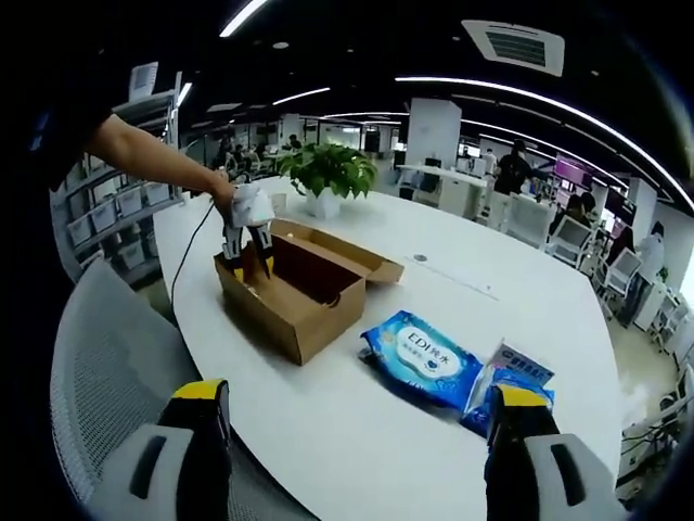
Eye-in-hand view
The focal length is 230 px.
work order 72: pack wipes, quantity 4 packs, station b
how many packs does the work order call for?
the work order calls for 4 packs.
How far into the scene is point (257, 202), counting from the camera in centimetres? Leave out the unit.
34.0
I'm trying to tell which is farther from the camera, point (503, 202) or point (415, 455).
point (503, 202)
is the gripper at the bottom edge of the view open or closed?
it's open
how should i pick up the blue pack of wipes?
grip it gently around the sides so you don't squash or tear the soft packaging.
Which would the camera see as farther away: the white worktop at (359, 414) or point (253, 136)?
point (253, 136)
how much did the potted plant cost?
can't tell from the photo
I want to know how far point (412, 239) is from the white worktop at (359, 414). Answer in centimetres. Leave out the unit.
60.6
